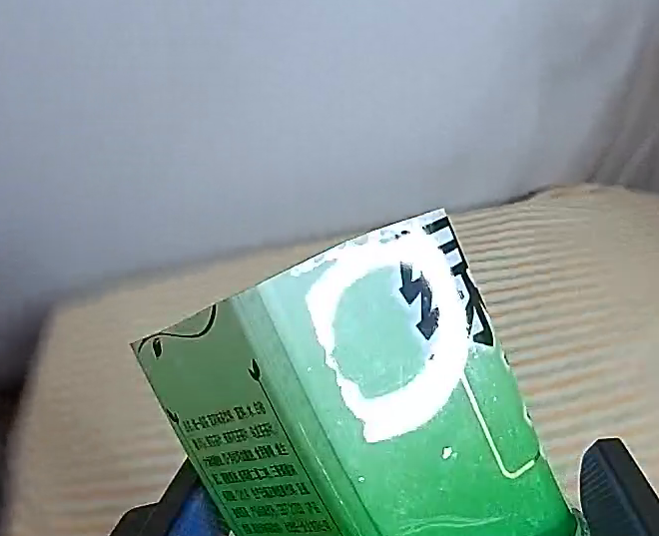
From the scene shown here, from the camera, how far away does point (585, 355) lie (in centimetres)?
30.4

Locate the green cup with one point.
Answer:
[413,523]

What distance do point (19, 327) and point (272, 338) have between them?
0.445m

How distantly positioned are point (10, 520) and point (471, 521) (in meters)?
0.246

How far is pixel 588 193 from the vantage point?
43.6 cm

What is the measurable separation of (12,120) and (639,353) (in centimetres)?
40.5

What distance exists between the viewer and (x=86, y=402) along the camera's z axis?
0.298 m

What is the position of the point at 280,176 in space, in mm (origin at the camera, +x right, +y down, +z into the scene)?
(-34, -63, 418)

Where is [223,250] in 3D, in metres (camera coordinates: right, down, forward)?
(-0.078, -0.013, 0.445)

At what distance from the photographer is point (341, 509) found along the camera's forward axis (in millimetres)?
83

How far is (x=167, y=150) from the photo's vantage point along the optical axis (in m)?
0.390

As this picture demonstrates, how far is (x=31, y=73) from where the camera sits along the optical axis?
33.8 cm

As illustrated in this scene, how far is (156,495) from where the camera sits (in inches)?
10.02

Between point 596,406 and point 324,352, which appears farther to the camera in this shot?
point 596,406

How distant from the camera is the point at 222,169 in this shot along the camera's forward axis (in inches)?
16.00

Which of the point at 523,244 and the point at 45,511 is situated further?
the point at 523,244

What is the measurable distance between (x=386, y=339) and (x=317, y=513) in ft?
0.091

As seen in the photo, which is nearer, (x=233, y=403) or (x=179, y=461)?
(x=233, y=403)
